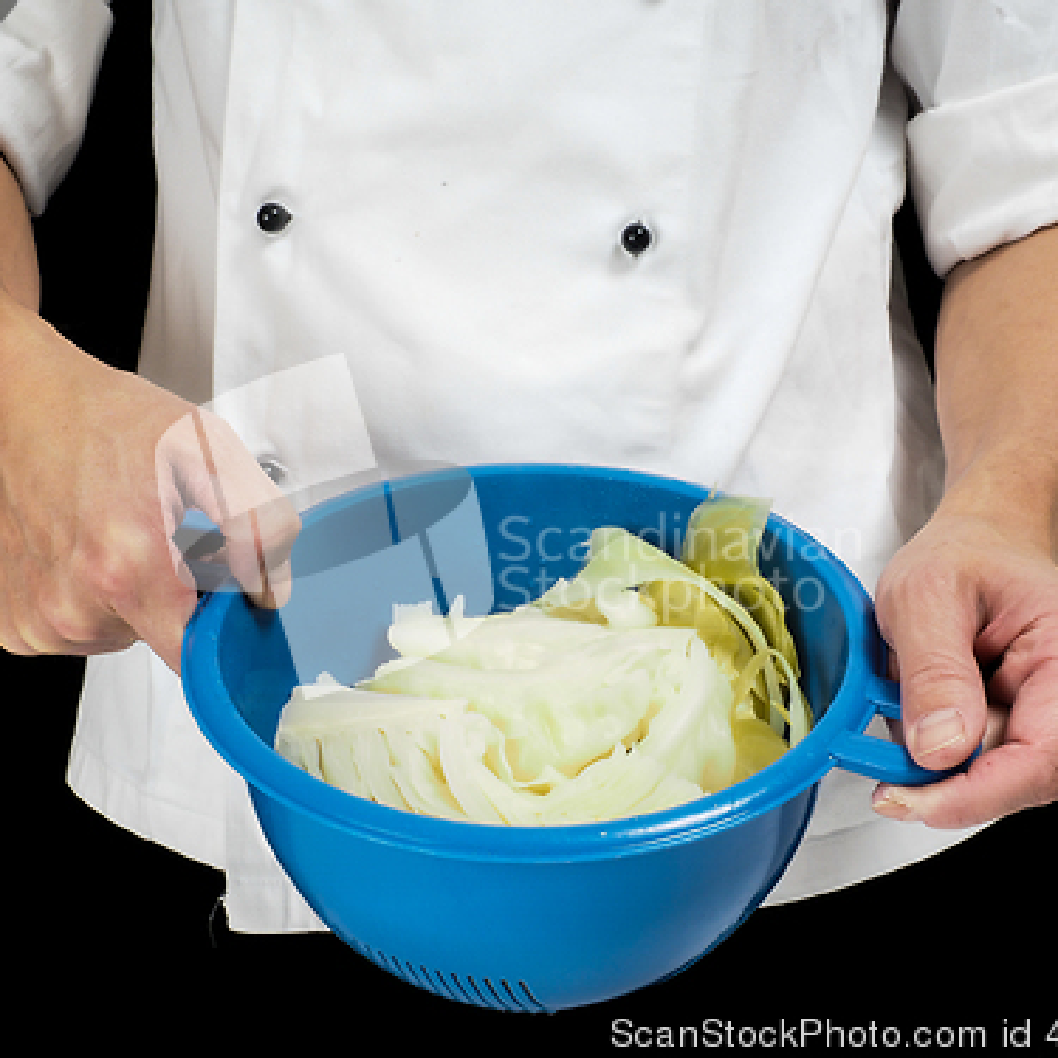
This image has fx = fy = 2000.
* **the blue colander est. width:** 11 inches
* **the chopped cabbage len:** 8 inches
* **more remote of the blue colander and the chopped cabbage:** The chopped cabbage
